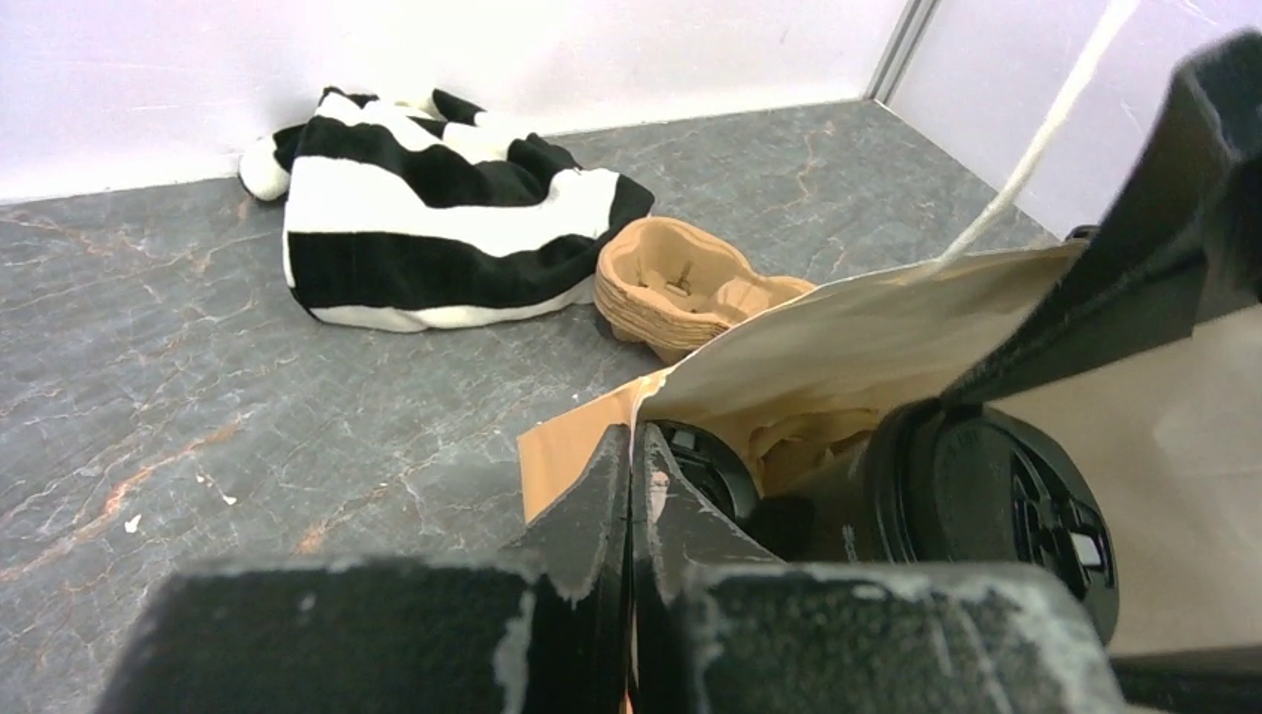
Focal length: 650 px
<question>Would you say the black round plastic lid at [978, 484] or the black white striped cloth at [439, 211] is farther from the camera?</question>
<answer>the black white striped cloth</answer>
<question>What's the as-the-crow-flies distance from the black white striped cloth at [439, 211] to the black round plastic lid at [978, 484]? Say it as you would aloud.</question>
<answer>forty centimetres</answer>
